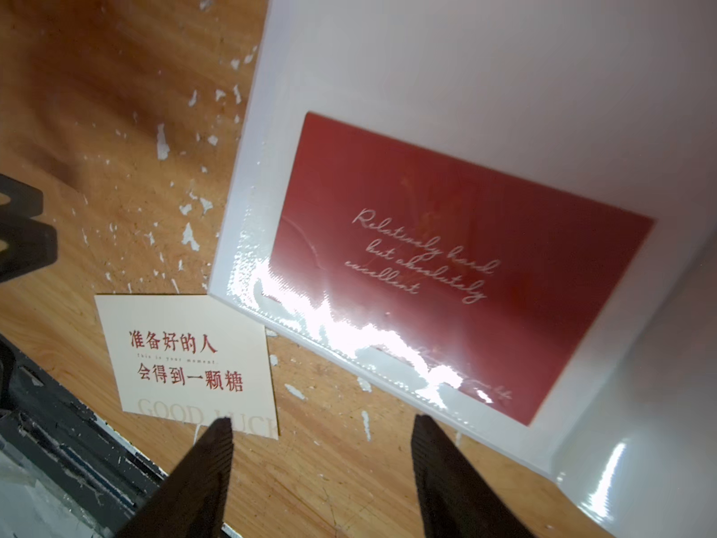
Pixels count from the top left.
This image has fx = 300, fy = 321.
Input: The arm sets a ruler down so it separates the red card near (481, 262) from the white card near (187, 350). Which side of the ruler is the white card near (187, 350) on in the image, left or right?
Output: left
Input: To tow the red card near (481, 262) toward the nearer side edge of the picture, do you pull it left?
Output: no
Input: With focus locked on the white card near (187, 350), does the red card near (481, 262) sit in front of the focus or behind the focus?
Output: in front of the focus
